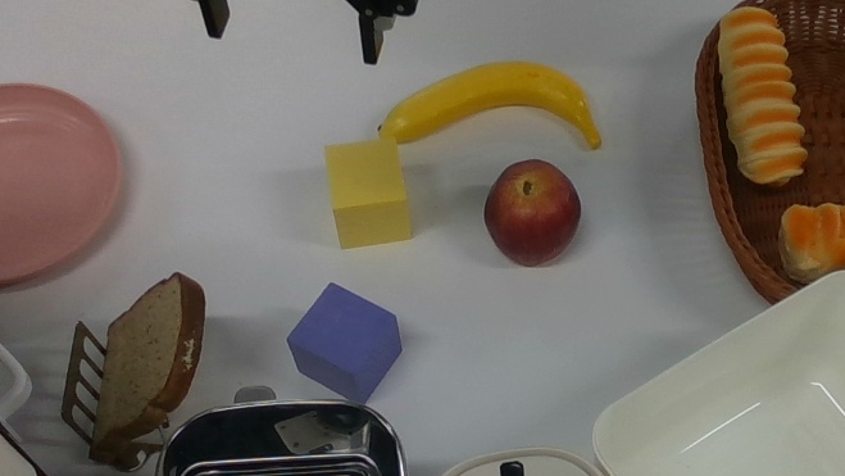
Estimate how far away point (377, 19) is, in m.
0.639
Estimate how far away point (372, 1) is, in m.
0.622
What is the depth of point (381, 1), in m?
0.627
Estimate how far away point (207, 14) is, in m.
0.654
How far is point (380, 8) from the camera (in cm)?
62.7
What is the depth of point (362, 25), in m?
0.639
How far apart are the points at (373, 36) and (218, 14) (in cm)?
9.3
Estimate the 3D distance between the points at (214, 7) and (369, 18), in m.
0.096
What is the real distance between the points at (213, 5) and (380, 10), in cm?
10.3
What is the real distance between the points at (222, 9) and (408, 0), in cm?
12.6
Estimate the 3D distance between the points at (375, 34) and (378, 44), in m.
0.008
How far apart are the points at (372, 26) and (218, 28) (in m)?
0.096
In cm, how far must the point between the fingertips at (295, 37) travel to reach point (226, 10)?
4.4
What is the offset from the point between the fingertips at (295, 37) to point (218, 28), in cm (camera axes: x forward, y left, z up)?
-0.7, 4.3, 0.3
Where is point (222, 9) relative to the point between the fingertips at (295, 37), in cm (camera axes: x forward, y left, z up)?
-0.6, 4.1, 1.5
